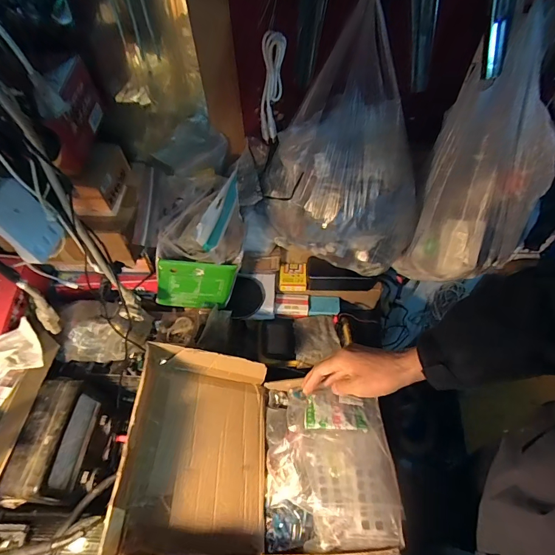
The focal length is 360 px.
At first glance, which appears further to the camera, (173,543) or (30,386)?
(30,386)

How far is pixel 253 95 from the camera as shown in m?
0.565

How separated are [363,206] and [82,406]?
53.1 cm

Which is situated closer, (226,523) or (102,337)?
(226,523)

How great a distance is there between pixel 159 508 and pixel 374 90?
1.960 ft

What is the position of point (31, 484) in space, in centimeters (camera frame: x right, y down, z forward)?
(-31.7, 26.6, 45.8)

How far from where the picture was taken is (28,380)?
1.633 ft

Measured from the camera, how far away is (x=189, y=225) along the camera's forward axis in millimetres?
568

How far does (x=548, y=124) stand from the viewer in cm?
44.6

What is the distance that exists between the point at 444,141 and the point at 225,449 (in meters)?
0.561

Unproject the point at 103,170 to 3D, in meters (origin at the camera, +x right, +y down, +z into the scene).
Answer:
(-0.285, -0.175, 0.589)

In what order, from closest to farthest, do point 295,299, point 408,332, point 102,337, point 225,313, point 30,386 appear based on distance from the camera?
point 30,386 < point 102,337 < point 225,313 < point 295,299 < point 408,332

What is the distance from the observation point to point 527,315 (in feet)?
1.316

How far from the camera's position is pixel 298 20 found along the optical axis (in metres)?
0.427

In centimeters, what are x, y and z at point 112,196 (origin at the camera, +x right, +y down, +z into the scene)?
(-28.2, -13.9, 61.5)

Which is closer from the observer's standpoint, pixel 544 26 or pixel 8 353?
pixel 544 26

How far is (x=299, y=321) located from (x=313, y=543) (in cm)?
37.3

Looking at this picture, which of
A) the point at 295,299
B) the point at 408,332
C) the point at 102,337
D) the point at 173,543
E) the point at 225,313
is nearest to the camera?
the point at 173,543

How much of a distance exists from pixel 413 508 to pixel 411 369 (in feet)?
2.944

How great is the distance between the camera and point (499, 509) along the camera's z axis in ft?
1.366

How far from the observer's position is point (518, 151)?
47.1 cm

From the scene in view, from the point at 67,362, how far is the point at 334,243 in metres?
0.484

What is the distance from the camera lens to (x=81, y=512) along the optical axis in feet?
1.733
